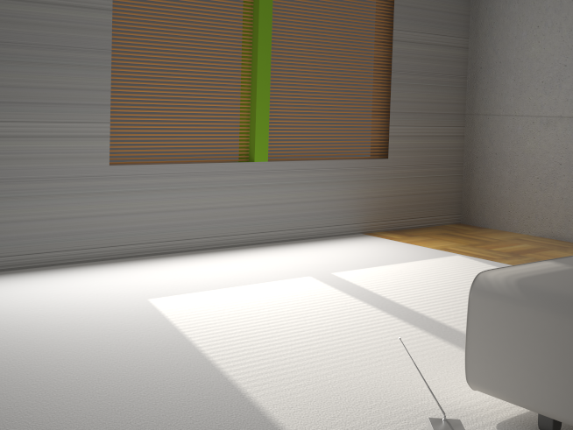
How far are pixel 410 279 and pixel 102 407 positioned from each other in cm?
278

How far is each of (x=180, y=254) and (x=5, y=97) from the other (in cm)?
171

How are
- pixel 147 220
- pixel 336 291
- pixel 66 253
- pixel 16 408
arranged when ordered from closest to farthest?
pixel 16 408 < pixel 336 291 < pixel 66 253 < pixel 147 220

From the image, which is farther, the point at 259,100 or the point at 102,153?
the point at 259,100

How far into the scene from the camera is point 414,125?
726 cm

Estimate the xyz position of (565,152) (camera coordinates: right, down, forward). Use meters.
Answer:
(2.45, -0.55, 6.94)

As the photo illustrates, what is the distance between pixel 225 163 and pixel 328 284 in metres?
1.48

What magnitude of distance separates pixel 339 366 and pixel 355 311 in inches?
36.9

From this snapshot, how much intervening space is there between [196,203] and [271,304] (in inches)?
64.4

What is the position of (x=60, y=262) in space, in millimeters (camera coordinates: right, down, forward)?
(-1520, 318, 5167)

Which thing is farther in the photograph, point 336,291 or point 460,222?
point 460,222

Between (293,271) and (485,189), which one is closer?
(293,271)

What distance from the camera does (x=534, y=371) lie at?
272cm

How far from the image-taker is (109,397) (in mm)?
2936

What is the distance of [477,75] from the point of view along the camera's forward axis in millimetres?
7573

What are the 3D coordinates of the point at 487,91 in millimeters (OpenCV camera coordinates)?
(1930, -1191, 7496)

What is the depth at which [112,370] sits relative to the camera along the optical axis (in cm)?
322

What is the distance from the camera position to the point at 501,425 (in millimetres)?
2870

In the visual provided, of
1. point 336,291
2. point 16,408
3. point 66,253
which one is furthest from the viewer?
point 66,253

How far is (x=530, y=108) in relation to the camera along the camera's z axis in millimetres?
7160

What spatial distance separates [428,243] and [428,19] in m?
2.16

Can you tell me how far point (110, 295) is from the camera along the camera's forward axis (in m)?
4.43

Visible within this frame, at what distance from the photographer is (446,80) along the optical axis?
7471mm
